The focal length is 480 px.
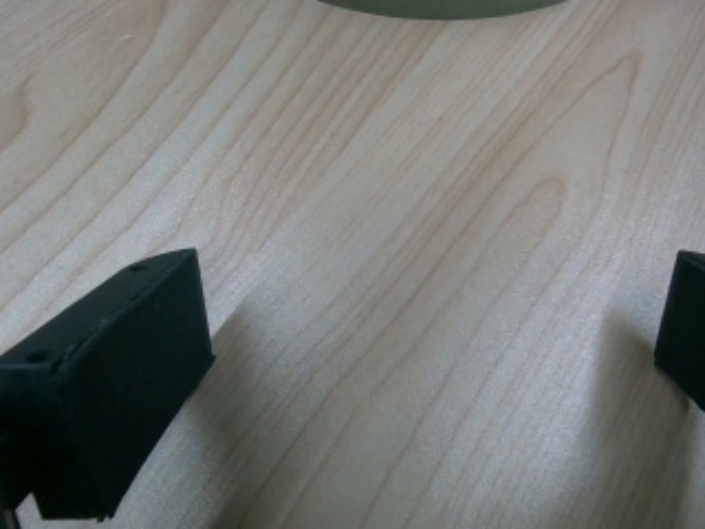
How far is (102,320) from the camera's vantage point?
0.218ft

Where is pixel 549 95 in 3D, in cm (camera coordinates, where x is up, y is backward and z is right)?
(4.4, -12.1, 5.2)

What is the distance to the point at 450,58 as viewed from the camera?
128 millimetres

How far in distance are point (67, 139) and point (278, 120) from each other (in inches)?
2.09

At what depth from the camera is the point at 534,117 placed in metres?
0.118

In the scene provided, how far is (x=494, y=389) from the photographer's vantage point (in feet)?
0.300

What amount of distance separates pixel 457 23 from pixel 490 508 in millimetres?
123

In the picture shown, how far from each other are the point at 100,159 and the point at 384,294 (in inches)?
3.09

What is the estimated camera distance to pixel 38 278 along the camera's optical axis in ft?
0.362

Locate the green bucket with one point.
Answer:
(428, 7)

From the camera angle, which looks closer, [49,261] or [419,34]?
[49,261]

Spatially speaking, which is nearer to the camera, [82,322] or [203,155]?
[82,322]

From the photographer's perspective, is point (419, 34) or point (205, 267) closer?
point (205, 267)

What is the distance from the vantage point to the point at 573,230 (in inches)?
4.10

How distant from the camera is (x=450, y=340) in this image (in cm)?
9.6

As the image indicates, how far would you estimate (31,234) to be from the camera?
0.115 meters

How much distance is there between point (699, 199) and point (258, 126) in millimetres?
108

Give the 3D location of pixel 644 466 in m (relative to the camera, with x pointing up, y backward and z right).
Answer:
(-0.037, -0.083, 0.054)
